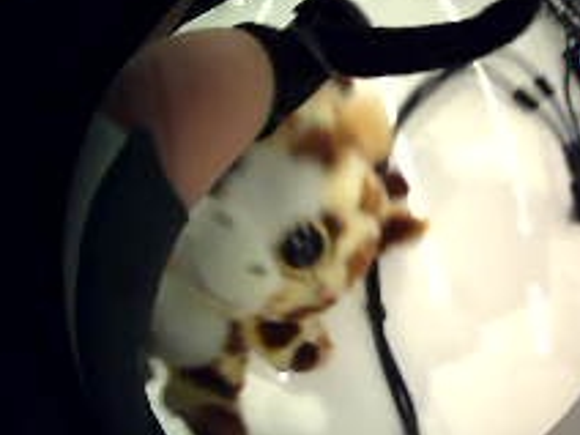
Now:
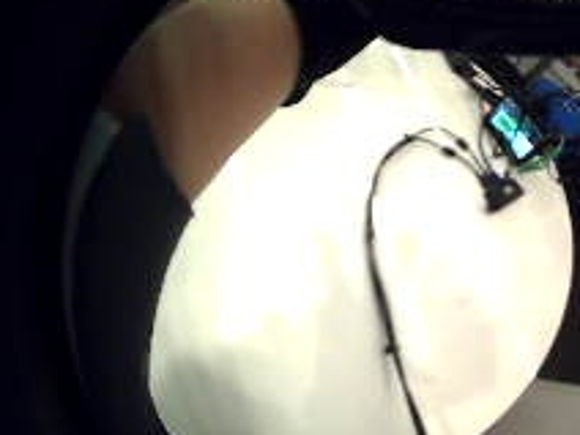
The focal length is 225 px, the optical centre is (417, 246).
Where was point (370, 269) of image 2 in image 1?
[371, 345]
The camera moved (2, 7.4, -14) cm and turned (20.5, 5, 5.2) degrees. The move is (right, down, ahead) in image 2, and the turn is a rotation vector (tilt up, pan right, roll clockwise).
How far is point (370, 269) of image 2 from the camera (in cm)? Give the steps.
Same point in image 1: (371, 345)
Lens distortion: too large to triangulate
Estimated depth ≈ 23.0 cm
